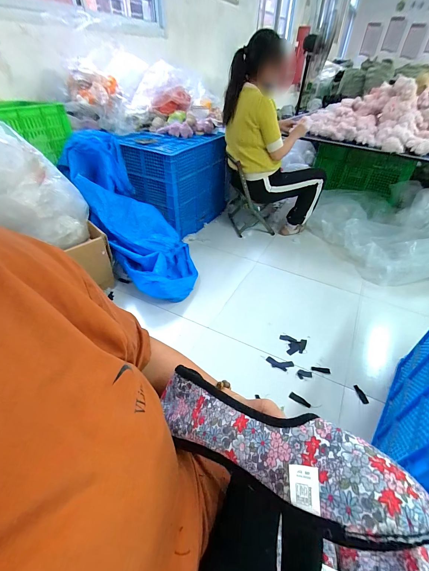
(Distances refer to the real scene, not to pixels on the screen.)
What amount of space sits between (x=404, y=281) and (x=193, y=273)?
115.3cm

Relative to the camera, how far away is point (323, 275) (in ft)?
4.83

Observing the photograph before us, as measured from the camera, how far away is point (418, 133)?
1.52 m

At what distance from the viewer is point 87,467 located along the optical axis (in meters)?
0.17

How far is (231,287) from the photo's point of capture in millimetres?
1543

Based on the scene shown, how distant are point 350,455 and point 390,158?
2358 mm

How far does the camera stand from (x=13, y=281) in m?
0.18

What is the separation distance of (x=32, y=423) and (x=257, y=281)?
134.8 cm

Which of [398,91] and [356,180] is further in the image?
[356,180]

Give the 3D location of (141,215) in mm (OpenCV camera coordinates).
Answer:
(-386, -369, 1429)

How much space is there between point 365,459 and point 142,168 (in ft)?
5.44

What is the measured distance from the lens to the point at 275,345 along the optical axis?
109.9 centimetres

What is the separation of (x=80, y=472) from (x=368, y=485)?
0.634 feet

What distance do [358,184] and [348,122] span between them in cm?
63.2

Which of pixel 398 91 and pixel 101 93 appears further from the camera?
pixel 101 93

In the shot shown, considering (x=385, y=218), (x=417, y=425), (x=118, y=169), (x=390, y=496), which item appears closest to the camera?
(x=390, y=496)

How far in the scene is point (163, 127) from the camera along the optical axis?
5.799ft

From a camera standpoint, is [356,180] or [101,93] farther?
[356,180]

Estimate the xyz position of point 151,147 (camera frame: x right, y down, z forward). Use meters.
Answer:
(-0.335, -0.738, 1.462)

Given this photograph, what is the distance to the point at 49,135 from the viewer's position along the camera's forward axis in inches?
56.68

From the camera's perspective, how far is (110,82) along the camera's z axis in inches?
70.76

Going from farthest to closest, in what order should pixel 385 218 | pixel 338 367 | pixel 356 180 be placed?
pixel 356 180 > pixel 385 218 > pixel 338 367

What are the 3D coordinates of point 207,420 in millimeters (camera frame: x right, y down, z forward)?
(-6, 135, 253)
